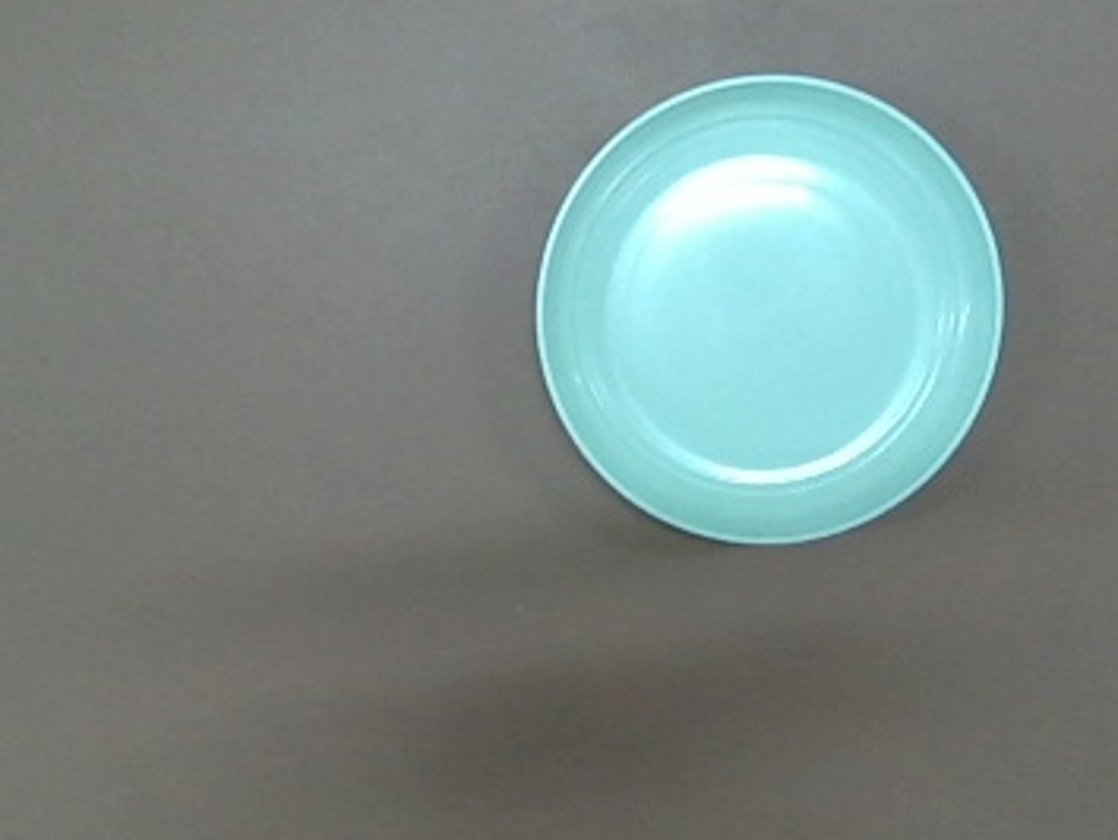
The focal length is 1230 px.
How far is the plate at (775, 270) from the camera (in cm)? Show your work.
Actual size ≈ 19.7 cm
Opposite edges: (770, 77), (770, 541)
Size in pixels = 541 - 77 = 464 px
Distance = focal length · actual size / size in pixels = 1230 · 19.7 / 464 = 52.2 cm
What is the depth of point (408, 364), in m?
0.547
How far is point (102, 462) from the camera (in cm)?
55.5
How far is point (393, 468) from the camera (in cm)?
55.4
